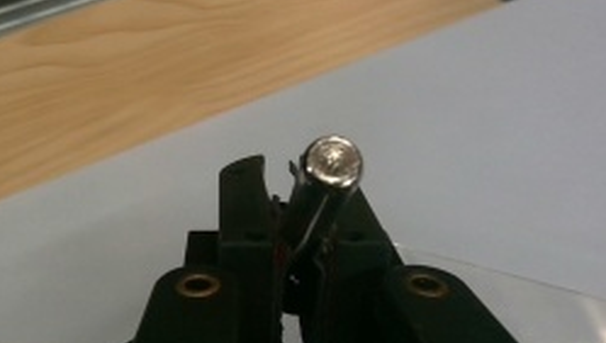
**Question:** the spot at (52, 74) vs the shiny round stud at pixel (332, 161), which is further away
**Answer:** The spot at (52, 74)

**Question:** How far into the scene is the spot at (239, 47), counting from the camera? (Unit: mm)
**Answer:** ~236 millimetres

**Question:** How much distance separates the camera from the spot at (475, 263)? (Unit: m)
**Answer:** ~0.179 metres

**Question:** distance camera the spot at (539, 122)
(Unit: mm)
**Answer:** ~209 millimetres

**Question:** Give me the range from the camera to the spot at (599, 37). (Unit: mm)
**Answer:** ~232 millimetres

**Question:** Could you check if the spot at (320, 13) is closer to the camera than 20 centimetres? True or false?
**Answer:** False

